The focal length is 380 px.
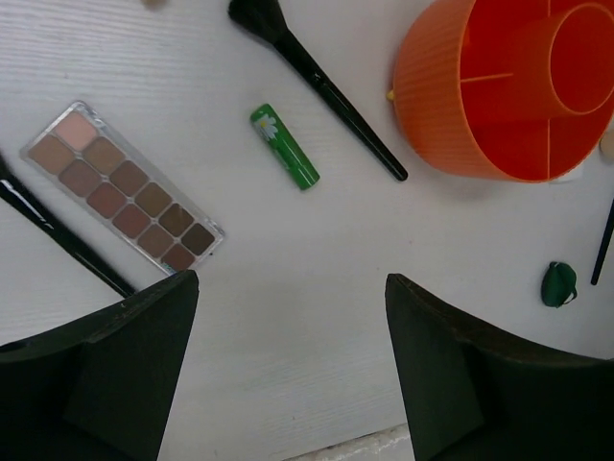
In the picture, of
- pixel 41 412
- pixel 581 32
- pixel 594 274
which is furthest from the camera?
pixel 594 274

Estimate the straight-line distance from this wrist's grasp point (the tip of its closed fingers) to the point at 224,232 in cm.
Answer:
14.7

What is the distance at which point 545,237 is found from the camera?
40.1cm

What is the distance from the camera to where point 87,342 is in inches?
3.04

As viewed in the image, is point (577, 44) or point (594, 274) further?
point (594, 274)

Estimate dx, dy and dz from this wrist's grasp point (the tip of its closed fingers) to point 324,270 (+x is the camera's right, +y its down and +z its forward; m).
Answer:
(0.024, 0.012, 0.170)

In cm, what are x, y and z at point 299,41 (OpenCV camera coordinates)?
(-0.3, -14.1, 27.0)

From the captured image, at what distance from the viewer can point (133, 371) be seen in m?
0.09

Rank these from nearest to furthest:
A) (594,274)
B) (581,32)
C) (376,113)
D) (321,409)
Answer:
1. (581,32)
2. (376,113)
3. (321,409)
4. (594,274)

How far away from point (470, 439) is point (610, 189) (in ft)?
1.57

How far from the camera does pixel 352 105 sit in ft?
0.95

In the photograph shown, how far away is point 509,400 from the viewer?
0.06m

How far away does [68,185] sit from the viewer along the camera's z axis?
241 millimetres

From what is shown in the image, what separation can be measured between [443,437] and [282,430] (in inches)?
11.29

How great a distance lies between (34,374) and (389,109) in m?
0.30

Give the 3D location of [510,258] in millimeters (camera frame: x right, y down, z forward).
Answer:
(217, 24, 390)

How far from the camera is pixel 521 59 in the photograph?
0.22 m

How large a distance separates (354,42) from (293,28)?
5.0 centimetres

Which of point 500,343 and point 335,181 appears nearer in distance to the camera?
point 500,343

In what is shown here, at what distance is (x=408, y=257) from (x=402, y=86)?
0.15 metres

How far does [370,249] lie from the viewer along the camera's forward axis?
1.084 feet

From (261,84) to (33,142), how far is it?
153 mm

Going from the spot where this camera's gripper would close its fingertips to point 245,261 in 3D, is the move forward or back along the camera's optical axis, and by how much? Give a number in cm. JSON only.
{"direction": "forward", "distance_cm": 14.6}

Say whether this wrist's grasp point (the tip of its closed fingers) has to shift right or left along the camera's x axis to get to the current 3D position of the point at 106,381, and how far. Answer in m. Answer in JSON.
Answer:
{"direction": "left", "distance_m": 0.038}

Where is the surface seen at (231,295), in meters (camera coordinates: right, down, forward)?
(-0.057, 0.047, 0.297)

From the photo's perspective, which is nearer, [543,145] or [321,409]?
[543,145]

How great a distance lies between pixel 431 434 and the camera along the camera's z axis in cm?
9.5
